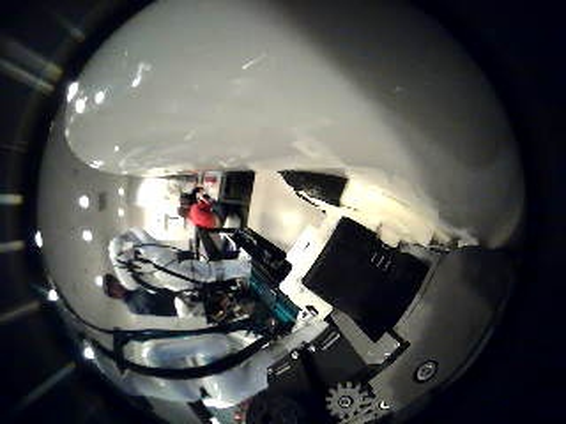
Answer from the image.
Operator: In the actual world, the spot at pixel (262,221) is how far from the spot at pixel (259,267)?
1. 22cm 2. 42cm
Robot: 1.
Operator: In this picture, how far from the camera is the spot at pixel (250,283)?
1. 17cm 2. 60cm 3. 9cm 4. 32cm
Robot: 2.
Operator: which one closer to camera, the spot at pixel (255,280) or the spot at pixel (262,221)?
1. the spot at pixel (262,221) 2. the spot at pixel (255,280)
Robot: 2.
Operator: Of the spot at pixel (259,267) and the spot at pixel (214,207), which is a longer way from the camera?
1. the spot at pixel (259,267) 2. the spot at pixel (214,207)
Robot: 2.
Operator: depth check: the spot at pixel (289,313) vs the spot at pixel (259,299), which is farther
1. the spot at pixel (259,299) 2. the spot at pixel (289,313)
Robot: 1.
